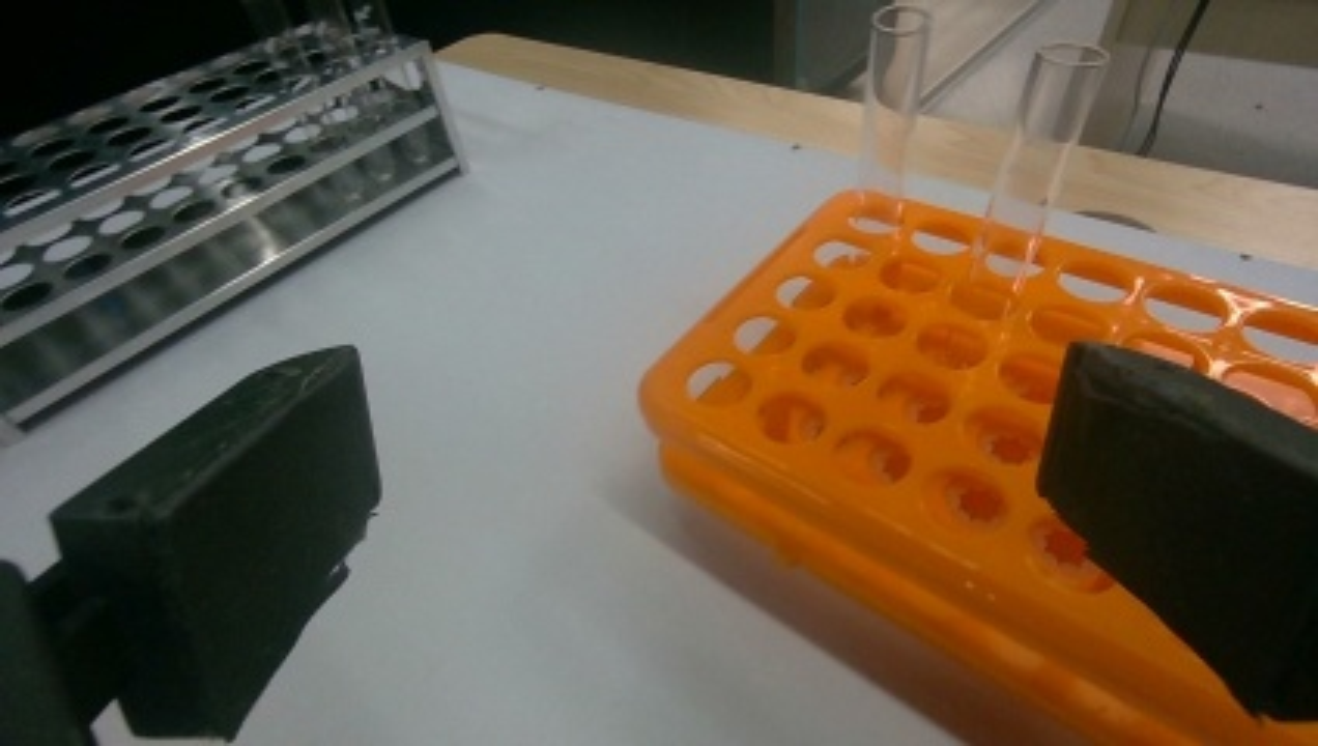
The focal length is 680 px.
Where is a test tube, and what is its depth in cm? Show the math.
Location: (899, 57)
Opposite edges: (864, 110), (914, 117)
Apparent size = sqrt((914 - 864)**2 + (117 - 110)**2) = 50 px
Real size ~ 1.4 cm
Distance = focal length * real size / apparent size = 680 * 1.4 / 50 = 19.0 cm
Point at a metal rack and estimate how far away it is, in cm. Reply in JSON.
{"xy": [290, 110], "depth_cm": 30.3}
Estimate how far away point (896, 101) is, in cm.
18.5
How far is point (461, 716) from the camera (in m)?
0.18
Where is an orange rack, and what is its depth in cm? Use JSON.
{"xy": [843, 402], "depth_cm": 17.4}
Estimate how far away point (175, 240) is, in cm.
28.8
